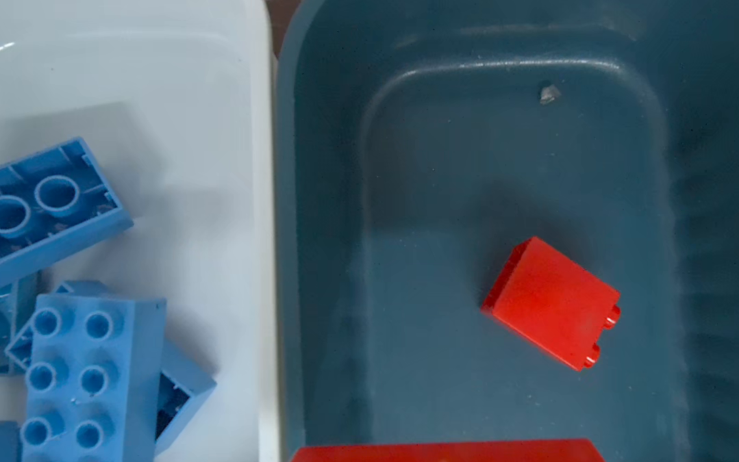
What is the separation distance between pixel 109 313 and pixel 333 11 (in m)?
0.114

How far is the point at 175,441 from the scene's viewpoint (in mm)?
202

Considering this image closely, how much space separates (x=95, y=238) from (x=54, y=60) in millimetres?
77

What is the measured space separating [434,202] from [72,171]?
0.461 feet

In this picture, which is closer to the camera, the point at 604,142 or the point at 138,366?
the point at 138,366

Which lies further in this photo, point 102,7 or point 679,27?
point 102,7

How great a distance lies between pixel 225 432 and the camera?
0.199 m

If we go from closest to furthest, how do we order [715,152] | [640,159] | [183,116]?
1. [715,152]
2. [640,159]
3. [183,116]

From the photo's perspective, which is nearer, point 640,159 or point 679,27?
point 679,27

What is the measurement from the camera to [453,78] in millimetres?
199

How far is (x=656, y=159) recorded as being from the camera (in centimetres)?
18.6

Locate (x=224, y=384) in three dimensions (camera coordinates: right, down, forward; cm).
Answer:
(-5.8, 6.0, 20.2)

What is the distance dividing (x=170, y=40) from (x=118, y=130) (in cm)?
4.2

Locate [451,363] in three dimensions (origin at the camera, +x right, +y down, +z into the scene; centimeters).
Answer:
(3.6, 5.3, 19.0)

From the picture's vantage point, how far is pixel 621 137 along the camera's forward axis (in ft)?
0.621

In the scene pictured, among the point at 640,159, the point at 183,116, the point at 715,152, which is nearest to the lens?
the point at 715,152

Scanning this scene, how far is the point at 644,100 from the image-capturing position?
187 millimetres

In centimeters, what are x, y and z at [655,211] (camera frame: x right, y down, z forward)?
(12.6, -0.8, 18.4)

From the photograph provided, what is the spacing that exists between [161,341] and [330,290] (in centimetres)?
6.6

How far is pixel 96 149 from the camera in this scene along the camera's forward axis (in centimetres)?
21.8

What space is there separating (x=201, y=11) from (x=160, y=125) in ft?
0.159

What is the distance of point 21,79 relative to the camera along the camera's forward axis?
0.728 ft

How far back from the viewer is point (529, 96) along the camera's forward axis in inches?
7.72
